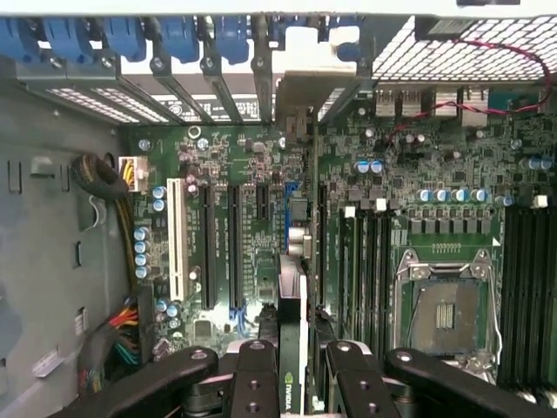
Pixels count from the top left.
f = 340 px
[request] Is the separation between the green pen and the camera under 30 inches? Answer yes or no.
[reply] not in the image
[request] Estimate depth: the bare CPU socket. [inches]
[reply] 10.1 inches
